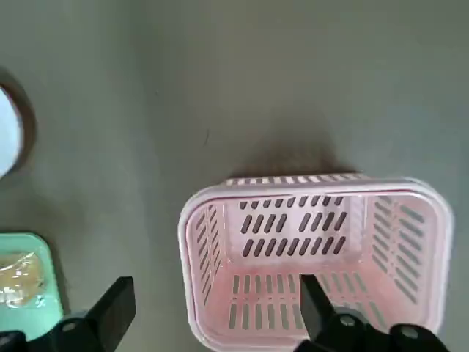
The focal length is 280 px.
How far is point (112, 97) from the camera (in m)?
0.417
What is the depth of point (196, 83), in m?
0.402
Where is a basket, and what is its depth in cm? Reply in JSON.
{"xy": [374, 237], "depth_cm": 41.0}
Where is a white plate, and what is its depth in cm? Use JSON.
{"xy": [10, 119], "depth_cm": 42.5}
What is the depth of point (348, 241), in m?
0.439
